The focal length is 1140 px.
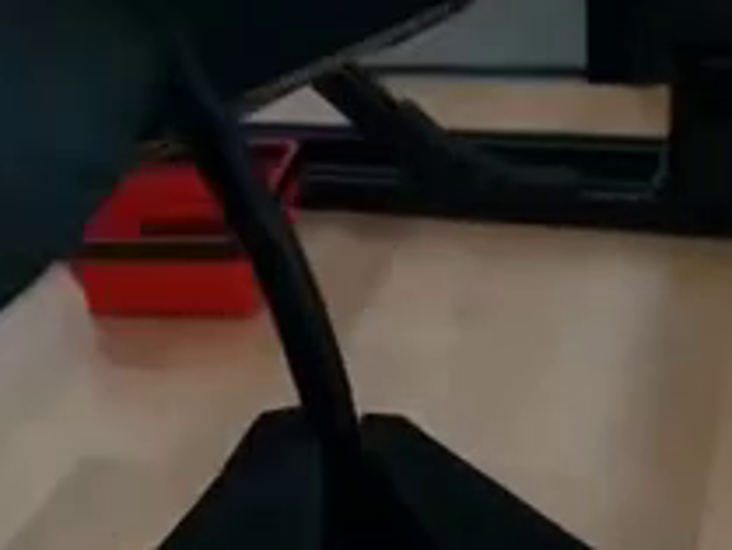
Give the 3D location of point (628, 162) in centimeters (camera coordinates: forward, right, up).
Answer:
(63.2, 13.9, 6.0)

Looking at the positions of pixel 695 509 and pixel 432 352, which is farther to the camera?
pixel 432 352

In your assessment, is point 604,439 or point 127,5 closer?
point 127,5

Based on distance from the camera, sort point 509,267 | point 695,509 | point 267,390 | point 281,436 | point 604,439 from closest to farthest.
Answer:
point 281,436
point 695,509
point 604,439
point 267,390
point 509,267

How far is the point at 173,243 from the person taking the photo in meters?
0.554

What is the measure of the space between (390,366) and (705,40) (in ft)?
0.679

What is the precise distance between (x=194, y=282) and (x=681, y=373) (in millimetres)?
230

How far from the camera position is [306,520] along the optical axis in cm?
8.1

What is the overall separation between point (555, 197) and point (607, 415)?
0.157 m

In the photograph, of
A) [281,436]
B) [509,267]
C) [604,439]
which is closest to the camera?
[281,436]

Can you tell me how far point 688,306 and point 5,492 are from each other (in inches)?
12.52

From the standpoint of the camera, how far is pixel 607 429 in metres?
0.476

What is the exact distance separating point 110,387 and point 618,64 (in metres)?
0.557

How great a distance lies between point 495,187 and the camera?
62.0 centimetres

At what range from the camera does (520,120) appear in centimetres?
70.3

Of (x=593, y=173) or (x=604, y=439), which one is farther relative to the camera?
(x=593, y=173)

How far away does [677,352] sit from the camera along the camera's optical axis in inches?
20.23

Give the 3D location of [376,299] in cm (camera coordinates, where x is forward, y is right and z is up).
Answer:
(57.4, 0.4, -1.2)

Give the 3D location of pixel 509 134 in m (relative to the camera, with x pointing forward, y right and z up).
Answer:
(0.669, 0.080, 0.080)

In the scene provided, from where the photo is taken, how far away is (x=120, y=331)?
576mm

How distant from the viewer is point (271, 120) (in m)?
0.735

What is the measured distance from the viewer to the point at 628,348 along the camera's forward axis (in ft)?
1.706

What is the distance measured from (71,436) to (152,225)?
0.148 m
